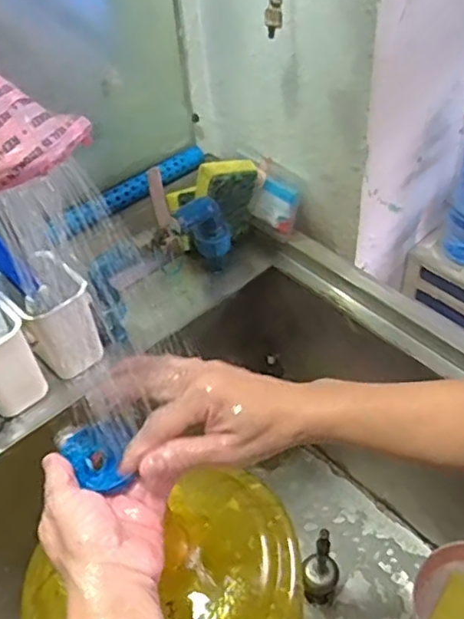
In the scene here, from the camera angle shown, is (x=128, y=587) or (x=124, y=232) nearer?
(x=128, y=587)

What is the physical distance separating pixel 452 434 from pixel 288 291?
47.0cm

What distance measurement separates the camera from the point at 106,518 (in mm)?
385

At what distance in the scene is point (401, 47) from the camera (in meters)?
0.632

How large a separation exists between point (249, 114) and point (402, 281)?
1.171ft

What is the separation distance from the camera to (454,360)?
0.665 m

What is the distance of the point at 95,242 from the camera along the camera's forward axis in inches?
26.22

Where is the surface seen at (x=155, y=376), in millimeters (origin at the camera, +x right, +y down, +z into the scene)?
(-54, 50, 447)

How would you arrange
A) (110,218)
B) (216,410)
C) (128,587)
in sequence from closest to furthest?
(128,587), (216,410), (110,218)

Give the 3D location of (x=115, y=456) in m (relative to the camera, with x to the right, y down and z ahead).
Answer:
(-0.082, 0.108, 0.446)

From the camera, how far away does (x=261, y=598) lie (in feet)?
1.721

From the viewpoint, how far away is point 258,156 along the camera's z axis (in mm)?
801

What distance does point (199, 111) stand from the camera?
33.86 inches

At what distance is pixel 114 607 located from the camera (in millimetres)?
348

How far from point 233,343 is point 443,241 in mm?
367

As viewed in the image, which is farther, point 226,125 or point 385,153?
point 226,125

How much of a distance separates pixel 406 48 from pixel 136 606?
1.921 feet

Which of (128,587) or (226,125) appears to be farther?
(226,125)

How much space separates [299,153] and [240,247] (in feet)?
0.507

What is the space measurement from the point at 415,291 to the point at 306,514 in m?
0.412

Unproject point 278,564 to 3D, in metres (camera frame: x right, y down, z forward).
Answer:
(0.045, 0.243, 0.555)

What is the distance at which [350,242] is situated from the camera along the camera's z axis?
2.561 feet

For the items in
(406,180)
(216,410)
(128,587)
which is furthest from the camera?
(406,180)
